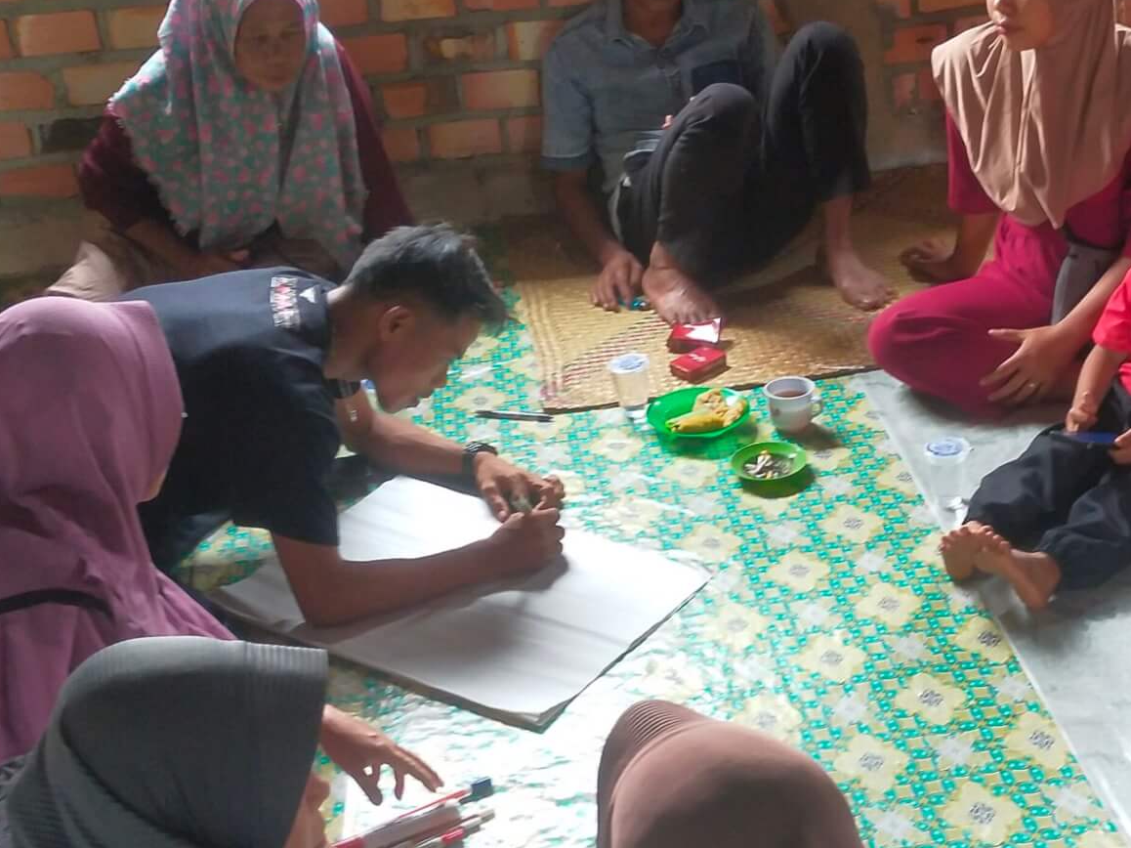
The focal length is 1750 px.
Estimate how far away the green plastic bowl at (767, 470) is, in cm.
323.6
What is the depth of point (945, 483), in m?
3.213
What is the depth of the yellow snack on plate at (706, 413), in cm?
335.0
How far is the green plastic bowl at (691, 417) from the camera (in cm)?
336.7
